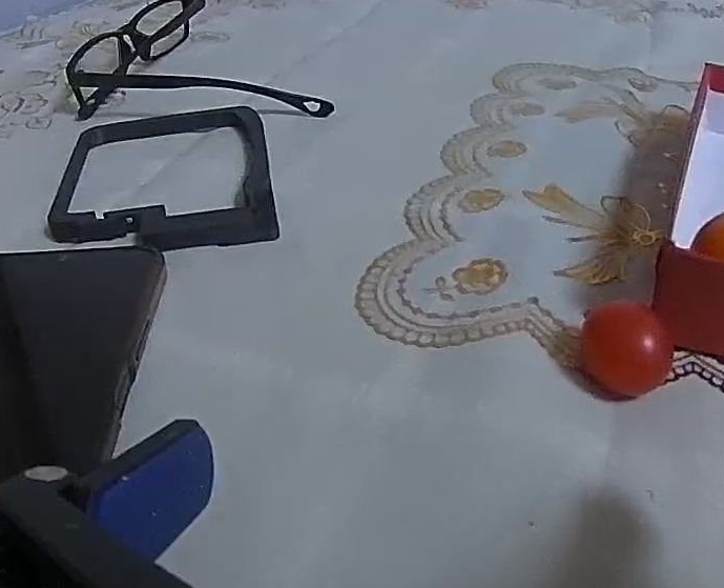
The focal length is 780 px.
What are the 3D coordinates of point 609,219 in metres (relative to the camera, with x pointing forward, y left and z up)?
(0.290, -0.095, 0.028)

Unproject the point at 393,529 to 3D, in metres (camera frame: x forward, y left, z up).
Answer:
(0.179, -0.006, -0.055)

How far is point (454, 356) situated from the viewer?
231 mm

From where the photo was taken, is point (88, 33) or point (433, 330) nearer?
point (433, 330)

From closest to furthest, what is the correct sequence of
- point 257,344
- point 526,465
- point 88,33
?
point 526,465, point 257,344, point 88,33

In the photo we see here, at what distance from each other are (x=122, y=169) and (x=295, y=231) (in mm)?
104

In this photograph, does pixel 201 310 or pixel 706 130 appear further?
pixel 706 130

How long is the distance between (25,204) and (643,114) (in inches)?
11.95

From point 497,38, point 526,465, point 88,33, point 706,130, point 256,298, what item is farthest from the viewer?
point 88,33

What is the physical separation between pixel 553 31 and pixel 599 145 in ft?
0.649

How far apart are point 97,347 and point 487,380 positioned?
11.6 cm

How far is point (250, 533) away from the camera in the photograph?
180 millimetres

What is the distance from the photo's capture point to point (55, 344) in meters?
0.230

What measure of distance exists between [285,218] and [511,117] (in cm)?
14.1

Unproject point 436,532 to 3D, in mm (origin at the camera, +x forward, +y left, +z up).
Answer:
(178, -16, -56)

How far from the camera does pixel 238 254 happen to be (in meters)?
0.285

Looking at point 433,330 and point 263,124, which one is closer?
point 433,330

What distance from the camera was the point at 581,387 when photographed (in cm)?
21.6

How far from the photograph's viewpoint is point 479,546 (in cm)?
17.4

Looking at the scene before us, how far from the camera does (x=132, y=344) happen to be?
9.18 inches

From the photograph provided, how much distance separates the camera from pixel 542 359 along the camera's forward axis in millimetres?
226

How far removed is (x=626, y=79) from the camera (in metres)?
0.421

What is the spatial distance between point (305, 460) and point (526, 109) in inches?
9.90
